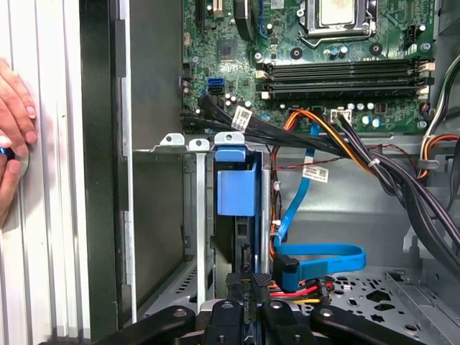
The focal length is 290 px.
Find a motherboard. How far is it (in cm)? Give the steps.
Position in the image: (353, 59)
Edges: (183, 66), (433, 66)
Apparent span = 433 - 183 = 250 px
True span ≈ 23.8 cm
Distance from the camera = focal length · true span / apparent span = 290 · 23.8 / 250 = 27.6 cm
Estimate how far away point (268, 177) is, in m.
0.17
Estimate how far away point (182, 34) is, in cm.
30.7
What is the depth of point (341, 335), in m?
0.09
